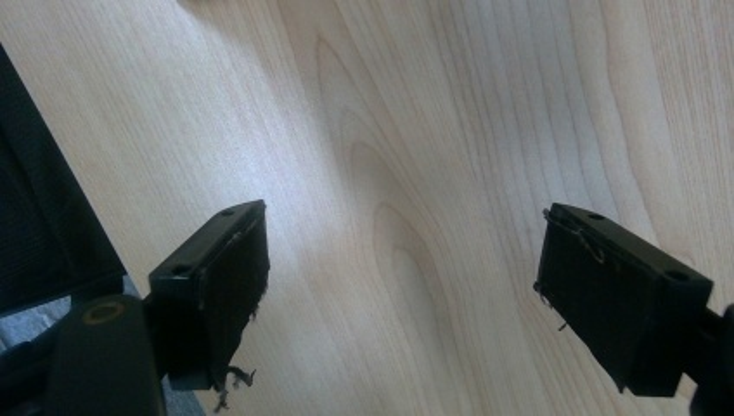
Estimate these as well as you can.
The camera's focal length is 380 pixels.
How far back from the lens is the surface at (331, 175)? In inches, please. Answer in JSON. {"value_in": 6.7}
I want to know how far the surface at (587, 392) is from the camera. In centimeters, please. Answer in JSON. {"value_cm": 19.5}
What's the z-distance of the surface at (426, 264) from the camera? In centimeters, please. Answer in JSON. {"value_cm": 17.9}
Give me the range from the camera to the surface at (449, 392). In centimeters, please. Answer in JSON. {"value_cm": 19.4}
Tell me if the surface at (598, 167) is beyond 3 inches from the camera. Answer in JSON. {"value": true}
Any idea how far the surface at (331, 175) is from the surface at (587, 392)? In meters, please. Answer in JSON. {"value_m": 0.173}
